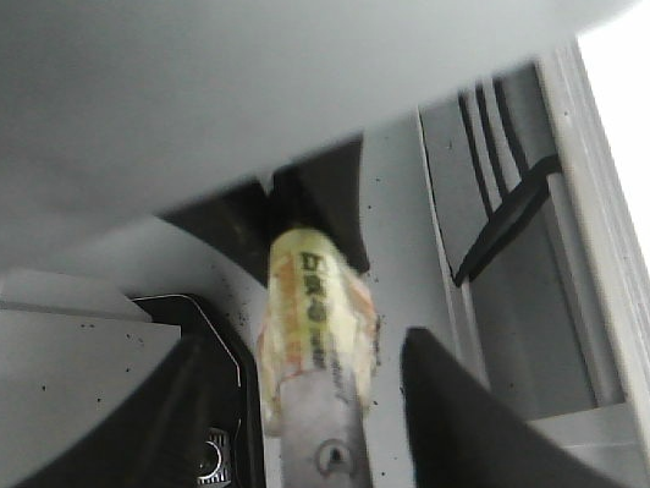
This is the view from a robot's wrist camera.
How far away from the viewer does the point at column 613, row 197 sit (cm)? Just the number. 24.9
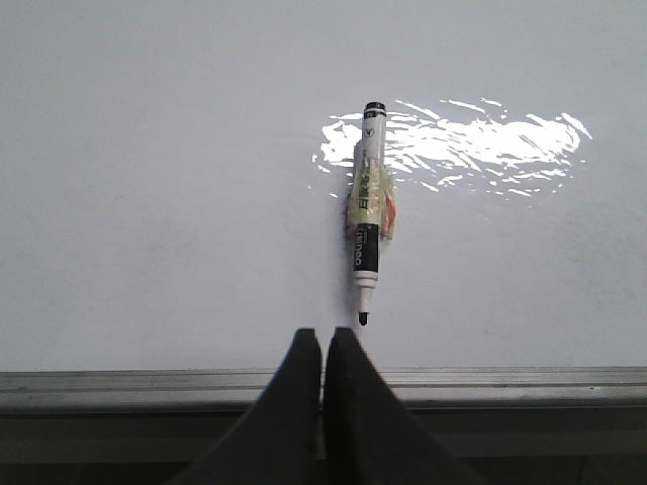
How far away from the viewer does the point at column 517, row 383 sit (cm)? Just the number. 28.7
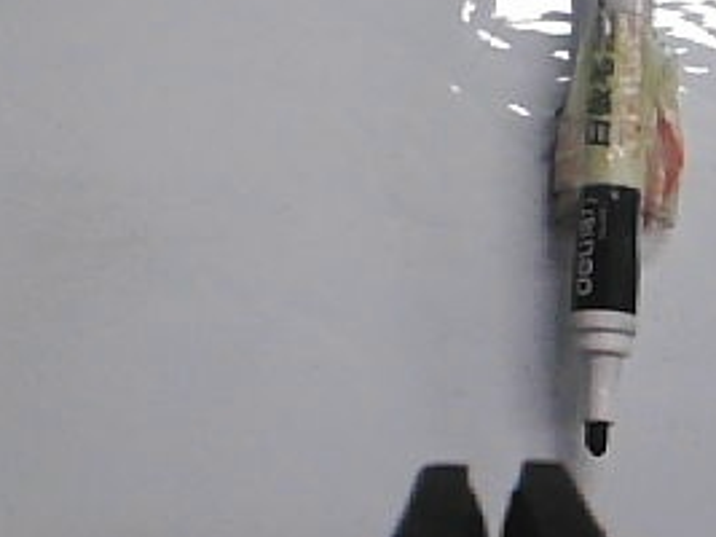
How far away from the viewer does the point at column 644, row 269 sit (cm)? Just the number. 30.4
